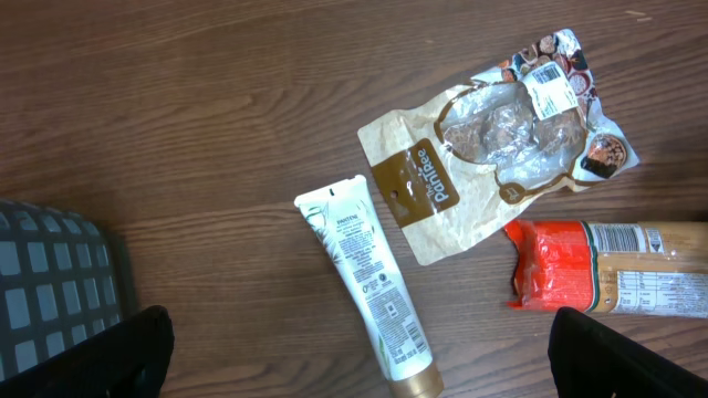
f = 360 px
If you reflected this image in a mirror held along its bottom edge, would the reflection show the packet near <512, 138> to the right or left of the tube?
[1] right
[2] left
Answer: [1]
Suppose someone rolled the tube directly at the packet near <512, 138>. Would it head toward the right or left of the photo?
[1] left
[2] right
Answer: [2]
If this picture were rotated 90 degrees counterclockwise, which of the tube or the packet near <512, 138> would be further left?
[1] the tube
[2] the packet
Answer: [2]
